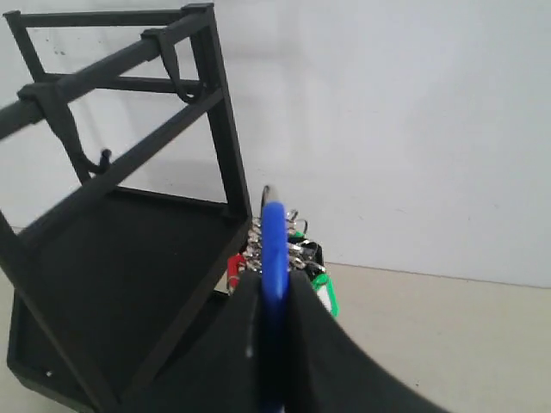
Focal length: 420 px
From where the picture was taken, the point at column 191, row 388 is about 2.5 inches away.
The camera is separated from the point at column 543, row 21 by 14.4 inches.
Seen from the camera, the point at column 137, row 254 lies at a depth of 16.9 inches.
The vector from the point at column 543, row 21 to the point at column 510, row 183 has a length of 6.8 inches.
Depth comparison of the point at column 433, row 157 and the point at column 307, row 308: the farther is the point at column 433, row 157.
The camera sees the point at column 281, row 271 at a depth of 4.1 inches.
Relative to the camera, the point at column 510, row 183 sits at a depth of 18.3 inches.
